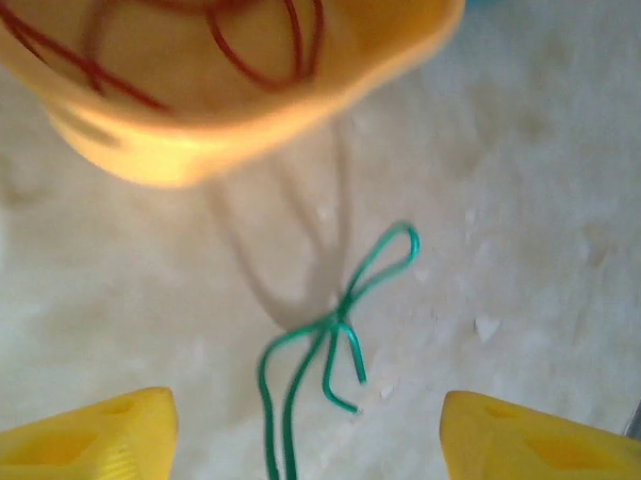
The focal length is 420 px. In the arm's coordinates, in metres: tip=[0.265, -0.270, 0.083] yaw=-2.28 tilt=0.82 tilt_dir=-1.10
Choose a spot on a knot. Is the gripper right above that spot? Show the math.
Knot: pixel (327, 329)
Spot straight below the gripper: (237, 400)
Error right in the image ≈ 0.036 m
Error up in the image ≈ 0.027 m
Image right, in the arm's axes = (cos(yaw), sin(yaw)) = (cos(-2.28), sin(-2.28)) = (-0.651, -0.759)
Image up, in the arm's axes = (-sin(yaw), cos(yaw)) = (0.759, -0.651)
Move = error right × image right + error up × image up = 0.036 × (-0.651, -0.759) + 0.027 × (0.759, -0.651) = (-0.003, -0.045) m
Goal = tip + move = (0.265, -0.270) + (-0.003, -0.045) = (0.262, -0.315) m
Distance to move = √((-0.003)² + (-0.045)²) = 0.045 m
Lined up (within 0.02 m)? 0.045 ≥ 0.02, so no
